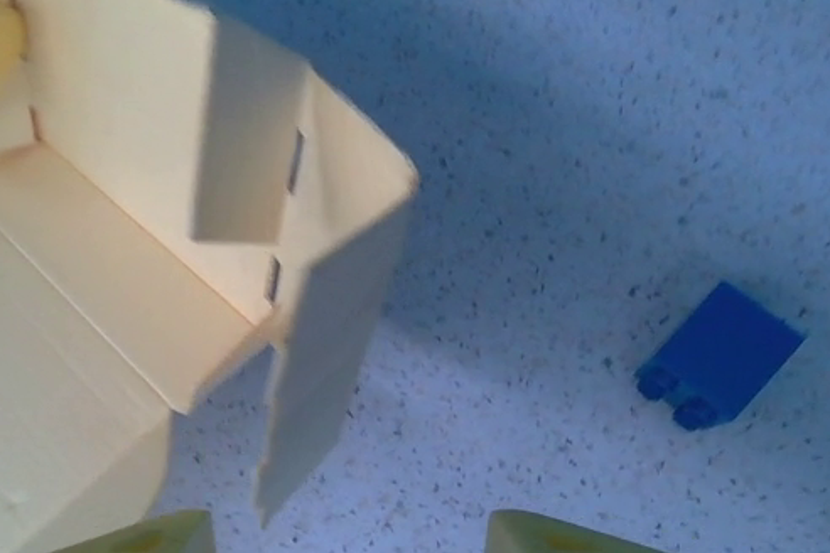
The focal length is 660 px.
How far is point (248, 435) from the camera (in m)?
0.280
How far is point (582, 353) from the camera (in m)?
0.263
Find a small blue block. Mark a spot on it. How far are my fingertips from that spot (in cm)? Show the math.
Where the fingertips would meet: at (349, 541), depth ≈ 9.3 cm
Small blue block: at (732, 344), depth ≈ 22.3 cm
Ahead = object depth − fingertip depth = 22.3 − 9.3 = 13.0 cm
Right of the fingertips ≈ 13.2 cm
Down from the fingertips ≈ -1.8 cm
Total distance = √(ahead² + right² + down²) = √(13.0² + 13.2² + (-1.8)²) = 18.6 cm
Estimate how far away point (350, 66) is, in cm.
32.3
